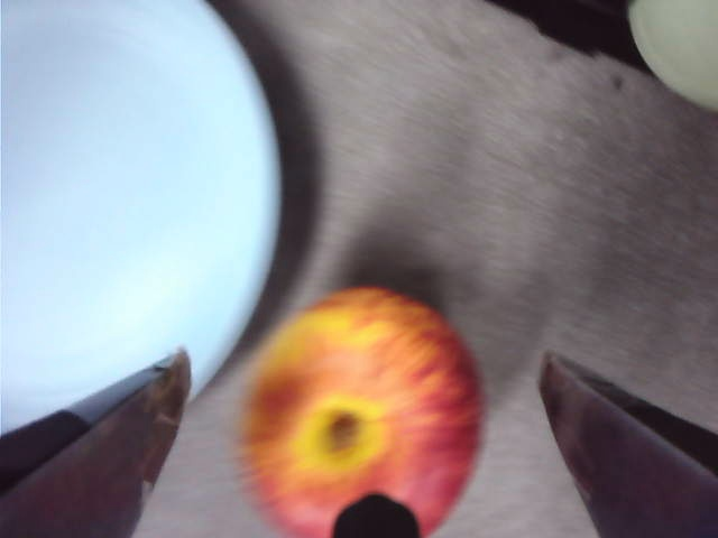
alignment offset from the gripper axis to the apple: 0.1 centimetres left / 0.9 centimetres down
